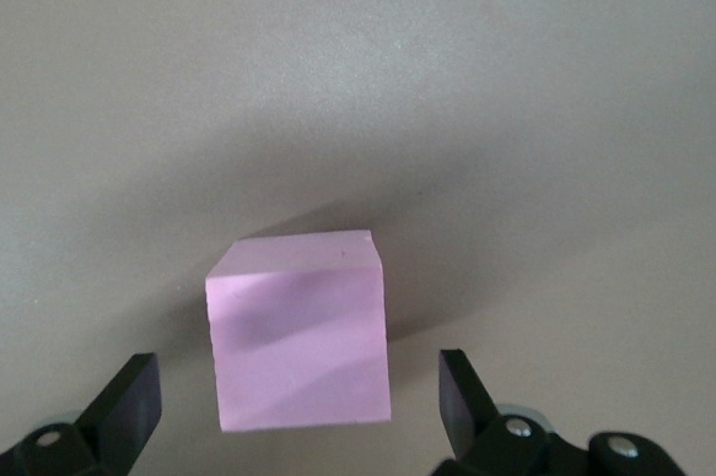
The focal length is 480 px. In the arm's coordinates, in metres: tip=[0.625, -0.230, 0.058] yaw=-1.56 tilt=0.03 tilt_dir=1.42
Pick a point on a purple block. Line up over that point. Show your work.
Purple block: pixel (297, 323)
Spot straight below the gripper: (304, 340)
Offset right in the image ~ -0.003 m
Offset up in the image ~ 0.007 m
Image right, in the arm's axes = (cos(yaw), sin(yaw)) = (cos(-1.56), sin(-1.56)) = (0.011, -1.000)
Image up, in the arm's axes = (-sin(yaw), cos(yaw)) = (1.000, 0.011)
Move = offset right * image right + offset up * image up = -0.003 * (0.011, -1.000) + 0.007 * (1.000, 0.011) = (0.007, 0.003) m
Target = tip + move = (0.625, -0.230) + (0.007, 0.003) = (0.632, -0.227) m
Distance to move = sqrt(0.007**2 + 0.003**2) = 0.008 m
Lined up before the move (within 0.02 m)? 0.008 < 0.02, so yes
